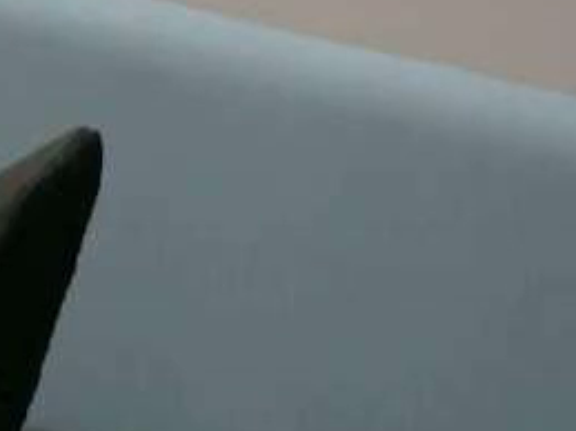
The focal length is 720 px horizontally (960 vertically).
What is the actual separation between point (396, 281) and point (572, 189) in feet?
0.57

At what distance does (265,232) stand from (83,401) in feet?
0.84

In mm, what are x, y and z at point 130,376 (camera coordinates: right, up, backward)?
(-167, -128, -785)

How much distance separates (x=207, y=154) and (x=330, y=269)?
0.484 ft

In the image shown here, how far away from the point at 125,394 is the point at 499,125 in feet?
1.45

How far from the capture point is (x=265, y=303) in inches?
28.81

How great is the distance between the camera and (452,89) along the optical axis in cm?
66.0

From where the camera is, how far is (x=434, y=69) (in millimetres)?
676

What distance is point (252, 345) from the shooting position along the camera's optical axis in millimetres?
744

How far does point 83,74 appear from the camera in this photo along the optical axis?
73.4 cm

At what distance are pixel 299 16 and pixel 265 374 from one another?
282mm

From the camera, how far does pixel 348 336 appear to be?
2.348ft

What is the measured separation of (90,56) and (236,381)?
289mm

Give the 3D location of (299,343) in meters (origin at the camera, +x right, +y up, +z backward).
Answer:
(0.012, -0.095, -0.731)

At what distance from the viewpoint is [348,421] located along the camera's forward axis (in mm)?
733

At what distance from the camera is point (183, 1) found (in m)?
0.79

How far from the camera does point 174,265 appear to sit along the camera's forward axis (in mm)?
749

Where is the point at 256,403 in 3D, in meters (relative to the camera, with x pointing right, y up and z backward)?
(-0.031, -0.144, -0.756)
